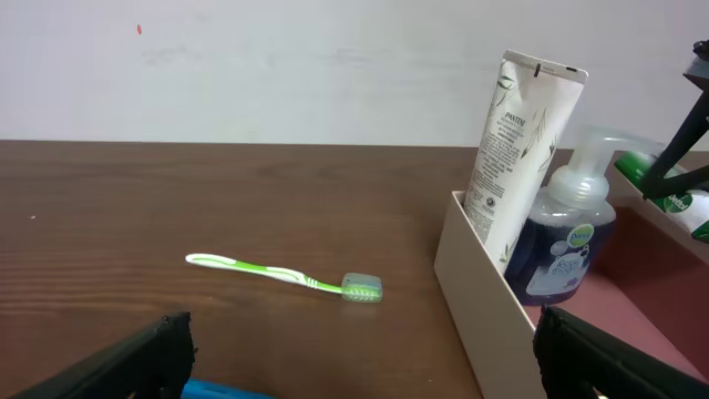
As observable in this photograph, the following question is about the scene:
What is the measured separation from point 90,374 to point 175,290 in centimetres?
28.2

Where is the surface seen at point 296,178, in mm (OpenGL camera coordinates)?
(-85, 30, -508)

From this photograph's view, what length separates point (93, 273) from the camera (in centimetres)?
32.8

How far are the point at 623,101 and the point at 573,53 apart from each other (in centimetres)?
15.4

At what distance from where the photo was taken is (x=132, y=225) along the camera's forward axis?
392 mm

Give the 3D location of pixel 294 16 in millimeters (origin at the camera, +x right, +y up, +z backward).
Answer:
(-89, 260, -505)

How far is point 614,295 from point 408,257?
20.6 centimetres

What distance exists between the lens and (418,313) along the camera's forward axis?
1.047ft

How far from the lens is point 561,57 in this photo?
0.586 metres

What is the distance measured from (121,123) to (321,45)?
0.334m

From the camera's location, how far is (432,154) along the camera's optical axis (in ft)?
2.028

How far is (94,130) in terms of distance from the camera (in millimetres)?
556

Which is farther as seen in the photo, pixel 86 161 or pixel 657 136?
pixel 657 136

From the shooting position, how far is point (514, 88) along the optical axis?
25.5cm

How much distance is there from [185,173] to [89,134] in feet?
0.663

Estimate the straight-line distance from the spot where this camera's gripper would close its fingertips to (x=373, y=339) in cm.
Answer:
21.2

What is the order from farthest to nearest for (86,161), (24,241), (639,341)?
(86,161) → (24,241) → (639,341)

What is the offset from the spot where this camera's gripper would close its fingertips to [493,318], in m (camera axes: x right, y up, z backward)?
(0.092, -0.045, -0.144)

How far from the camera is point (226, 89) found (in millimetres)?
549

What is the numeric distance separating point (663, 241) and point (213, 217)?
17.65 inches

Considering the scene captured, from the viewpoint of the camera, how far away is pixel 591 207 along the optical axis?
28.1 centimetres

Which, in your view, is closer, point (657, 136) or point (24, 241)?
point (24, 241)

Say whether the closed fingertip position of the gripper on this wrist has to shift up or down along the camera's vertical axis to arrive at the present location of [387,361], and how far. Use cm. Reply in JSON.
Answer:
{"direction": "down", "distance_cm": 9.0}

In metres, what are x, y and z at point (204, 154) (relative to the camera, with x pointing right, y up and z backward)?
(-0.234, 0.070, -0.551)

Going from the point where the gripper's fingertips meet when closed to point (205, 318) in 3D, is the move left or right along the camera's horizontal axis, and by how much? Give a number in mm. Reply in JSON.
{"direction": "left", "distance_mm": 124}

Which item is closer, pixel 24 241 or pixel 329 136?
pixel 24 241

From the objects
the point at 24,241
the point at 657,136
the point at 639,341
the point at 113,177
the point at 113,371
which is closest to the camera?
the point at 113,371
